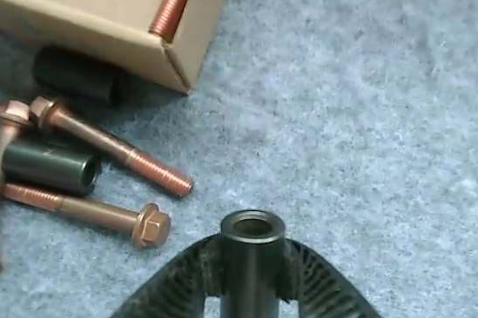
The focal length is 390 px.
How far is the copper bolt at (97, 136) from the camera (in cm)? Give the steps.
Real span ≈ 7.4 cm
Opposite edges: (30, 104), (193, 183)
Span in pixels = √((193 - 30)² + (183 - 104)²) = 181 px
Distance = focal length · real span / span in pixels = 390 · 7.4 / 181 = 15.9 cm
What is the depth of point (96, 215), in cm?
16.6
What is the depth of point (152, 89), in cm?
18.1
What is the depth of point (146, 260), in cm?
17.4
